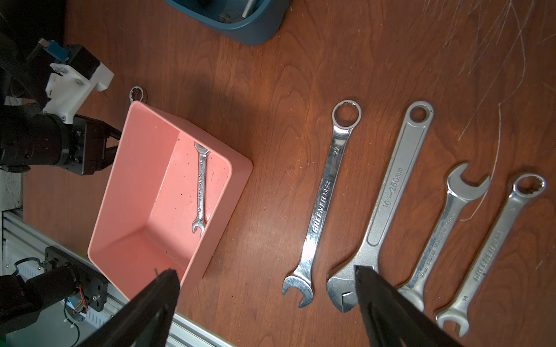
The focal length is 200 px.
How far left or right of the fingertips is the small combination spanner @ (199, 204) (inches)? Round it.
5 inches to the left or so.
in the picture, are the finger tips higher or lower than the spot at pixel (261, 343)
In the picture, the finger tips appear higher than the spot at pixel (261, 343).
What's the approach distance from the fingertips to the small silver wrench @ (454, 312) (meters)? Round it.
I'd say 0.07 meters.
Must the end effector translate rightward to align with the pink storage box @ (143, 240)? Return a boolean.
False
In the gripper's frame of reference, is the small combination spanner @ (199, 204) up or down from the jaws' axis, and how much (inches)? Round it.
It's 4 inches down in the gripper's frame.
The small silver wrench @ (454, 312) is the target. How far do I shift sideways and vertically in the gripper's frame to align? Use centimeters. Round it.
Move 20 centimeters to the right and 14 centimeters down.
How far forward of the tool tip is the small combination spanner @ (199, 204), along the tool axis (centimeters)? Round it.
Roughly 19 centimeters.
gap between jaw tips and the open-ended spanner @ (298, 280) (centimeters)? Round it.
Distance is 20 centimeters.
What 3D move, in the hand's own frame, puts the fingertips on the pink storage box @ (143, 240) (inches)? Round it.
The TCP reaches the pink storage box @ (143, 240) after a tool-frame translation of 9 inches to the left, 7 inches down and 8 inches forward.
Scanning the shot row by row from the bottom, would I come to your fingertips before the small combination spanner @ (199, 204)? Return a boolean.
True.
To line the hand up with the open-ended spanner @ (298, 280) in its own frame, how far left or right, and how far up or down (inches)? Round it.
The sideways and vertical offset from the gripper's axis to the open-ended spanner @ (298, 280) is 1 inch to the right and 6 inches down.
